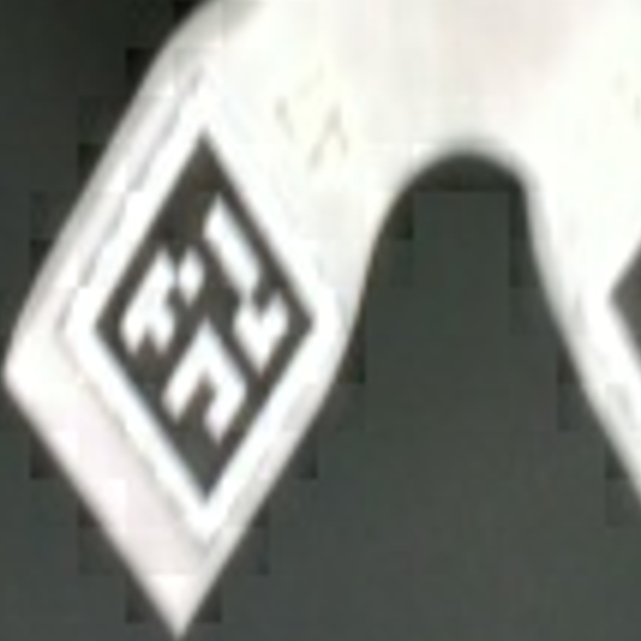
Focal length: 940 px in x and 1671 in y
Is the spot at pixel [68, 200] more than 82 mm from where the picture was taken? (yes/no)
Yes
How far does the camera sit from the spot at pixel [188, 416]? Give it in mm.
118 mm
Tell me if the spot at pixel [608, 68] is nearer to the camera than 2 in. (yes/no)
No
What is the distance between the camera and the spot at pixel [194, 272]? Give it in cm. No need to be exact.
11 cm
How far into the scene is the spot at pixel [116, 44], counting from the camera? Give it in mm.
147 mm
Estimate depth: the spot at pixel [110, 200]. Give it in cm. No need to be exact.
11 cm
